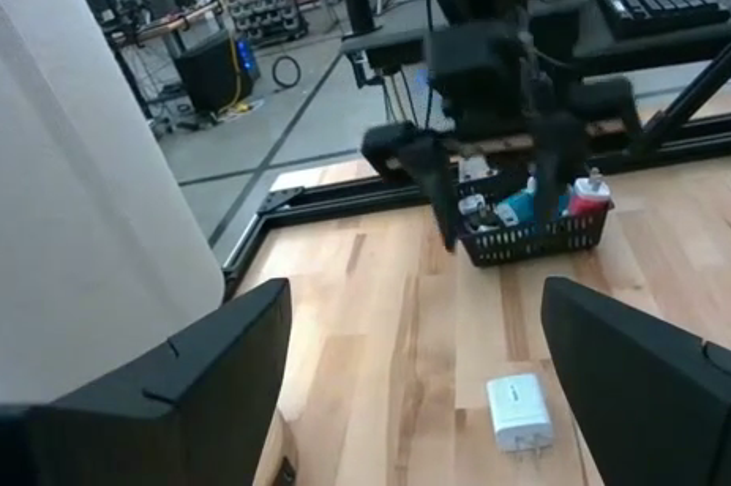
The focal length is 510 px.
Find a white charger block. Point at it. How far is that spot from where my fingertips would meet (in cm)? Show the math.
Where the fingertips would meet: at (421, 295), depth ≈ 11.0 cm
White charger block: at (521, 422), depth ≈ 34.5 cm
Ahead = object depth - fingertip depth = 34.5 - 11.0 = 23.5 cm
Right of the fingertips ≈ 9.0 cm
Down from the fingertips ≈ 12.7 cm
Distance = √(ahead² + right² + down²) = √(23.5² + 9.0² + 12.7²) = 28.2 cm
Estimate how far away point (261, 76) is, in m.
5.322
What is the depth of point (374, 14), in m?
1.094
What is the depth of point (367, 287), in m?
0.563
